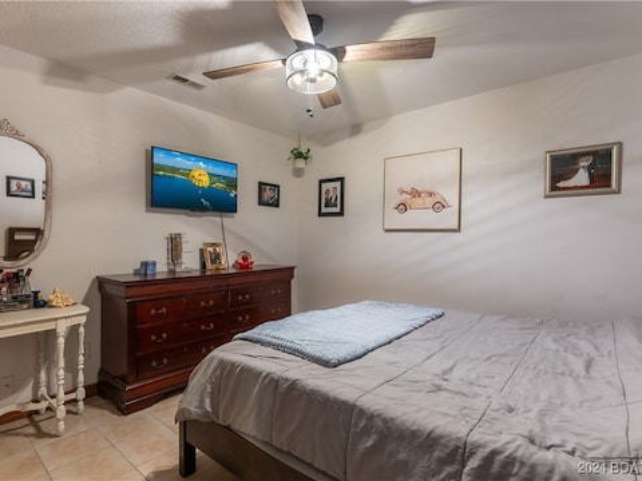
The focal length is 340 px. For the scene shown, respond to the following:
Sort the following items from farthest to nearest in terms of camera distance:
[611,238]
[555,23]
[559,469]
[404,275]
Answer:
[404,275] > [611,238] > [555,23] > [559,469]

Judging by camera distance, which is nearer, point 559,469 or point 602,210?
point 559,469

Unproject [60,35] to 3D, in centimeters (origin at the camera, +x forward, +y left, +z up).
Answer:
(210, 165, 130)

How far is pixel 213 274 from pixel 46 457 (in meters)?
1.51

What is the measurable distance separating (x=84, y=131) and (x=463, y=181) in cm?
319

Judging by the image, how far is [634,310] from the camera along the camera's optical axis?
244 centimetres

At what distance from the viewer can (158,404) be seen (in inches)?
99.1

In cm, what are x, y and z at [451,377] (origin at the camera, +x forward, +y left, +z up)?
(135, -50, -53)

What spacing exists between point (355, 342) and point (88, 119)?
2625 millimetres

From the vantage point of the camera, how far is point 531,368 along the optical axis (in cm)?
144

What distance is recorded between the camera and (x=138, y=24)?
2.01 m

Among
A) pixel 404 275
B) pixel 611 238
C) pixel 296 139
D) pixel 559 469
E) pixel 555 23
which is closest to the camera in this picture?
pixel 559 469

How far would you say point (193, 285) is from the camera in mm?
2718

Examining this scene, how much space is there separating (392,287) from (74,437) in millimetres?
2818

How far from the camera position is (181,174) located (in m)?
3.12

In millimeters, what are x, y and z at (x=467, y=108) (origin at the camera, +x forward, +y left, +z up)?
(3110, -1307, 1184)

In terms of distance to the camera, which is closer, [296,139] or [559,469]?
[559,469]

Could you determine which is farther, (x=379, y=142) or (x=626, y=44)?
(x=379, y=142)

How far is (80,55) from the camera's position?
7.65ft

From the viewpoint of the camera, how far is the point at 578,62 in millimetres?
2525

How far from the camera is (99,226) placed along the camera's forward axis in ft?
8.78

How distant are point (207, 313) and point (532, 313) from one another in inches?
105

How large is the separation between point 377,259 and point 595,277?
1.79m
